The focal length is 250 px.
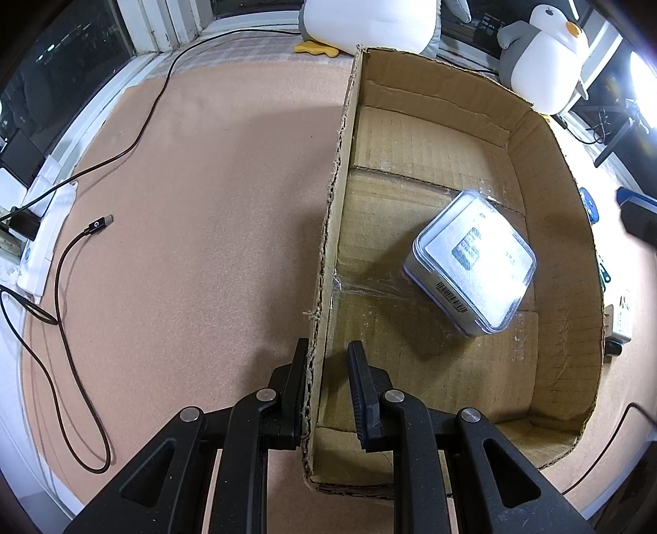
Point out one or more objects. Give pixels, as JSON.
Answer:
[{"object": "clear plastic case", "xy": [472, 263]}]

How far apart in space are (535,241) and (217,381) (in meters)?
0.250

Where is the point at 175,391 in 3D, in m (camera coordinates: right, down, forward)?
(-0.093, 0.068, 0.124)

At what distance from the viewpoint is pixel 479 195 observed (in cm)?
13.6

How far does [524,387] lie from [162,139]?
36.3cm

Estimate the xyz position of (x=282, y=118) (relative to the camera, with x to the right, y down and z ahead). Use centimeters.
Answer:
(-3.7, -13.7, 18.0)

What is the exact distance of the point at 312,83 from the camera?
0.196 metres

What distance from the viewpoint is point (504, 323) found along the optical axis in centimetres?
11.0

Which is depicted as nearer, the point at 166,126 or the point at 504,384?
the point at 504,384

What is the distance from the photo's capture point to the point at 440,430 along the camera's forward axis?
0.066 m

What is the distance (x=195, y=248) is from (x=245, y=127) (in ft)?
0.369

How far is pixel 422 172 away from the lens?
0.531 feet

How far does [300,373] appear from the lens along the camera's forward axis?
0.296 ft

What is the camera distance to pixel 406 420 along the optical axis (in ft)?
0.219

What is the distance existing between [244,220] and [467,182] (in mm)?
167

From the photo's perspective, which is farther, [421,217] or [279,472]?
[421,217]

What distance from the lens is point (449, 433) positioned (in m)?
0.064

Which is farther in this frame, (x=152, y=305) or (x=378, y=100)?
(x=378, y=100)
